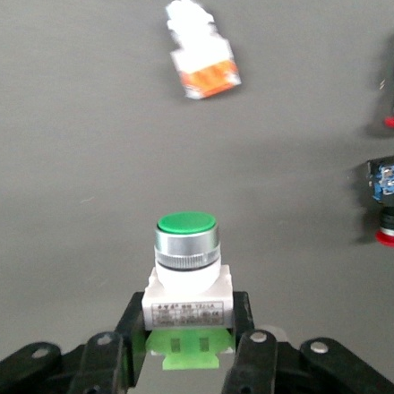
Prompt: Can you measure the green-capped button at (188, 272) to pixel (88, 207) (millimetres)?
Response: around 207 mm

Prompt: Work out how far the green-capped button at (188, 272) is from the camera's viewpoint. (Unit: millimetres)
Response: around 137 mm

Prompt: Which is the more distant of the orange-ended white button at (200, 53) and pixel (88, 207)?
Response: pixel (88, 207)

